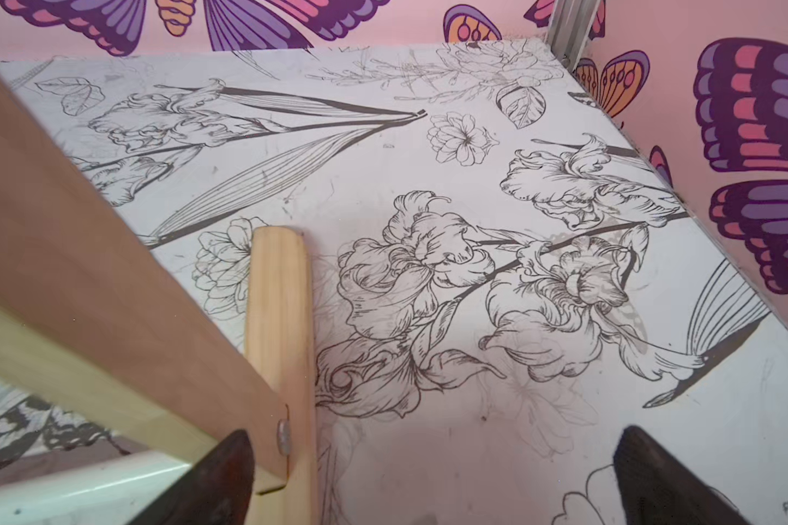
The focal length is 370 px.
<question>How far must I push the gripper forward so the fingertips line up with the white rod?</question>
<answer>~1.3 cm.</answer>
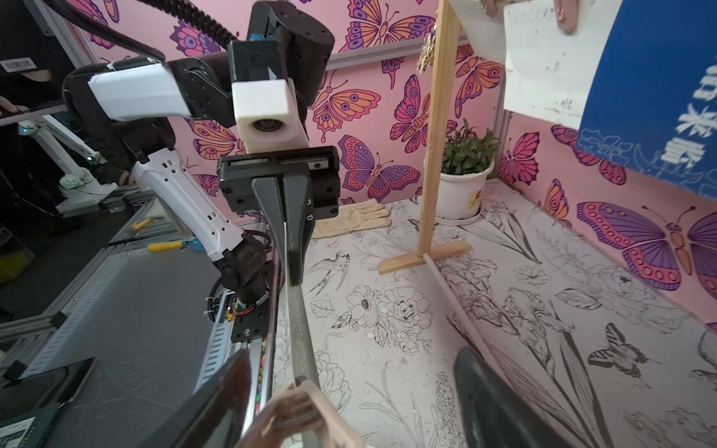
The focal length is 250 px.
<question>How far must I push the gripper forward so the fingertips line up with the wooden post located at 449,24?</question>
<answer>~33.0 cm.</answer>
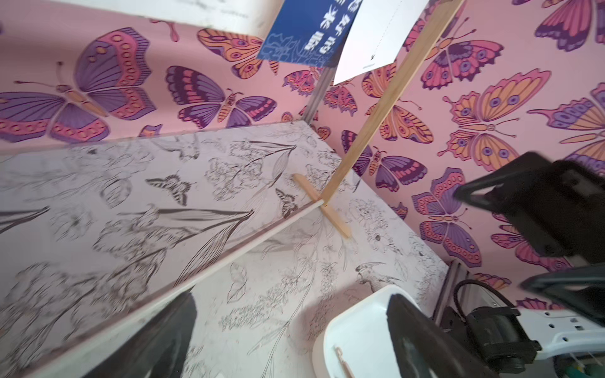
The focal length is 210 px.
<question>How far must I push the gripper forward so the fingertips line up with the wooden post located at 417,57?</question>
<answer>~32.8 cm.</answer>
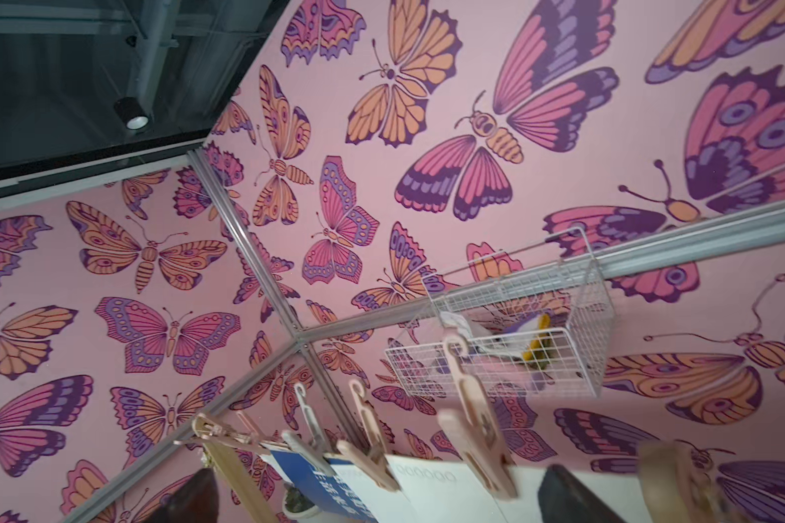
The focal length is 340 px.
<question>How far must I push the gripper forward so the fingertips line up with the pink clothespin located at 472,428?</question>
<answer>~5.2 cm.</answer>
